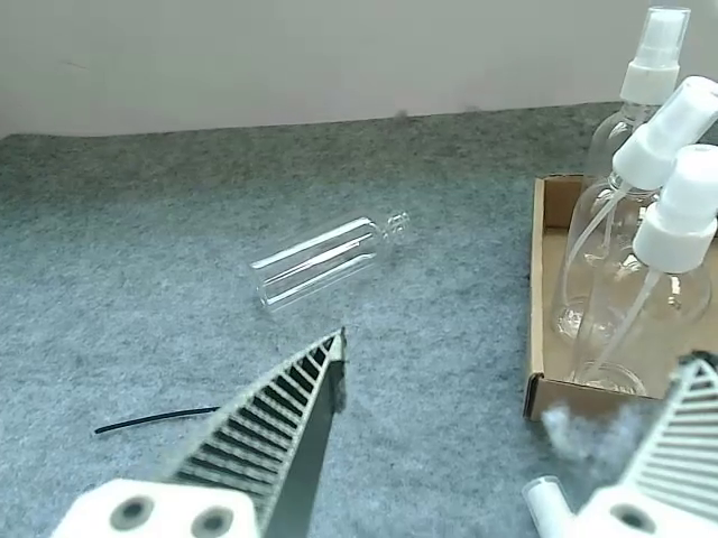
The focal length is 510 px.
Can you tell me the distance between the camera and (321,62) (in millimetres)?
454

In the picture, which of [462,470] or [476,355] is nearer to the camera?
[462,470]

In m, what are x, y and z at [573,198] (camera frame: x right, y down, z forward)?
(0.137, -0.045, 0.323)

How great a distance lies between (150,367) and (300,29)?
304 mm

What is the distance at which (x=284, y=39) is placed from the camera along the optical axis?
0.444m

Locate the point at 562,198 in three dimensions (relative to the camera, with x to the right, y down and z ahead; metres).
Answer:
(0.130, -0.045, 0.324)

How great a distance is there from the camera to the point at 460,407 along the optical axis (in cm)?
26.4

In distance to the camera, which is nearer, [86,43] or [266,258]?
[266,258]

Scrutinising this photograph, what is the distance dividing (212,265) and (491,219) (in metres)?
0.204

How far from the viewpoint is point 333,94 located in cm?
47.3

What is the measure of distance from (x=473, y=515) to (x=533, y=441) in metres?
0.047

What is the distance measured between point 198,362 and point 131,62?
0.319 metres

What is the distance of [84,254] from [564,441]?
35.7cm

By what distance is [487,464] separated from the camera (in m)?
0.241

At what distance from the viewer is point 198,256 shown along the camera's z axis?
1.232 feet

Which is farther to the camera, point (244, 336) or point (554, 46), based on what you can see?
point (554, 46)

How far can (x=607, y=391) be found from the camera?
21.5 centimetres

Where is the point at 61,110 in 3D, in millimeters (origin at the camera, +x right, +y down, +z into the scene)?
(-301, -161, 515)

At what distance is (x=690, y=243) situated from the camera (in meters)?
0.167

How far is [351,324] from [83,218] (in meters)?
0.267

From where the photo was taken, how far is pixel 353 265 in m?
0.347

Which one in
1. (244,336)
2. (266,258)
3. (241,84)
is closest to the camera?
(244,336)

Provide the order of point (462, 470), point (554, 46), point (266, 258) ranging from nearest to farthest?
point (462, 470), point (266, 258), point (554, 46)
